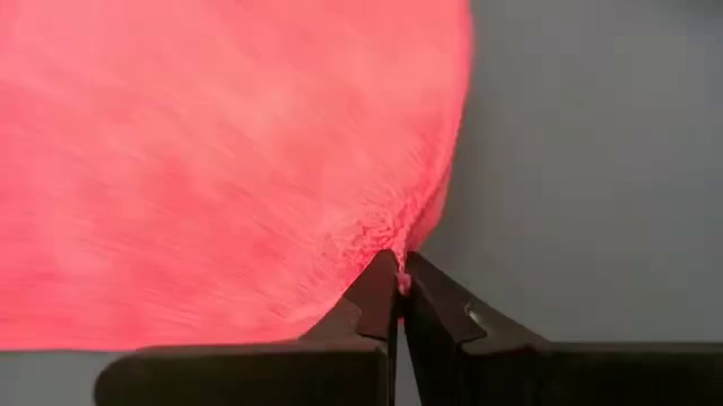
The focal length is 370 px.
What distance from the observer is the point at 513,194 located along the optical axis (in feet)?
0.70

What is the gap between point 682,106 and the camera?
0.810ft

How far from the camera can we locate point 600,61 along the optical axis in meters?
0.27

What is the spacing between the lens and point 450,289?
80mm

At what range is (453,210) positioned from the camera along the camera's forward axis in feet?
0.69

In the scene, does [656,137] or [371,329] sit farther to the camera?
[656,137]

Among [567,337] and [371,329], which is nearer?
[371,329]

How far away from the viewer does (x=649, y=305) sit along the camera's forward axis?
0.18m

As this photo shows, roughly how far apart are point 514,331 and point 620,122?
9.61 inches

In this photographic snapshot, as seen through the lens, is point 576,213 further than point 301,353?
Yes

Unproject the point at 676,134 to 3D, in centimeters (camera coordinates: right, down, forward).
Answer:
(20.3, -4.7, 23.6)

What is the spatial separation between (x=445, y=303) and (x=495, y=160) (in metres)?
0.17

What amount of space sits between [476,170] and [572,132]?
7.4cm

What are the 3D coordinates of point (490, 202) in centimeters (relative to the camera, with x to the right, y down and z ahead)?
(7.3, -0.3, 21.2)

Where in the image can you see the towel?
[226,158]

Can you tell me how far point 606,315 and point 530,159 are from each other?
97 mm

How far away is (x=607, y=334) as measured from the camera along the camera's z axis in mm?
175

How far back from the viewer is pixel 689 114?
24.4 centimetres
